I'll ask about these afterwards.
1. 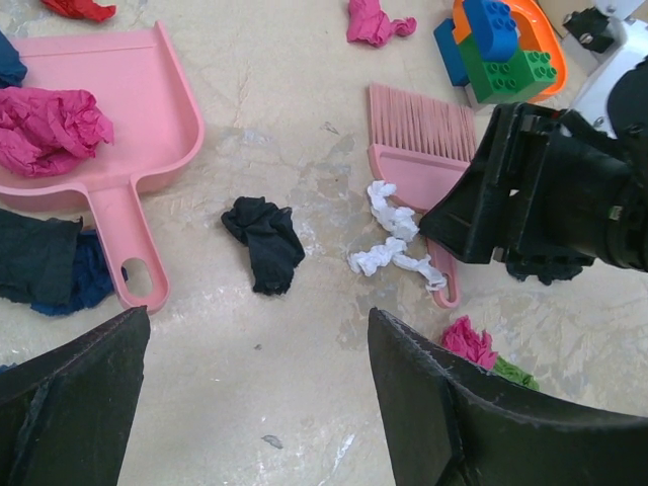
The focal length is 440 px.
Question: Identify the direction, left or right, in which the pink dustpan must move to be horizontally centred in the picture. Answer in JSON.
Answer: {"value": "right"}

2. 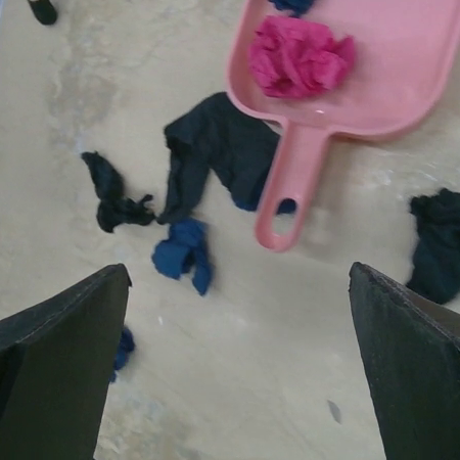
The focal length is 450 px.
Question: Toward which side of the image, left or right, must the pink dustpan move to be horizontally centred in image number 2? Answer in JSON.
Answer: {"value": "left"}

